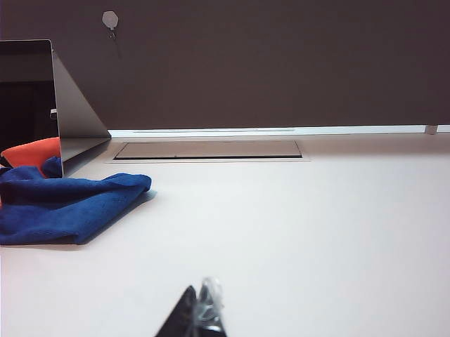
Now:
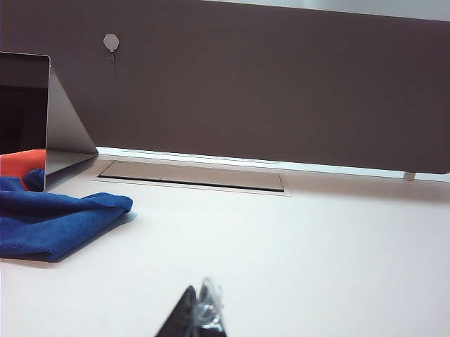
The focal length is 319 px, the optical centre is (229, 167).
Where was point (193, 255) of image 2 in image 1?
[217, 226]
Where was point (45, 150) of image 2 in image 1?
[58, 138]
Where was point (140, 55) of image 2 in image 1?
[142, 30]
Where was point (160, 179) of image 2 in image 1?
[176, 156]
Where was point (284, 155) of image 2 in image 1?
[299, 120]
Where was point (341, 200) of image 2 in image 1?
[362, 160]
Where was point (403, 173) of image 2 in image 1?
[424, 127]
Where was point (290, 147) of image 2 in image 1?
[304, 111]
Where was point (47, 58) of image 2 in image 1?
[48, 42]
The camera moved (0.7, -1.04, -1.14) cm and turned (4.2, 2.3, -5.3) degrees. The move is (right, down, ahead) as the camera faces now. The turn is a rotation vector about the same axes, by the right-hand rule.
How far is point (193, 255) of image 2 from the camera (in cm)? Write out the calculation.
In image 1: (217, 226)
Lens distortion: small
Without the rotation = (217, 226) rotated by (-4.2, -2.3, 5.3) degrees = (197, 249)
Disparity in y = 249 - 255 = -6 px, too small to triangulate
Depth ≈ 42.1 cm
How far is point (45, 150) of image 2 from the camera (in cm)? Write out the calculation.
In image 1: (58, 138)
Lens distortion: small
Without the rotation = (58, 138) rotated by (-4.2, -2.3, 5.3) degrees = (45, 145)
Disparity in y = 145 - 150 = -5 px, too small to triangulate
Depth ≈ 59.4 cm
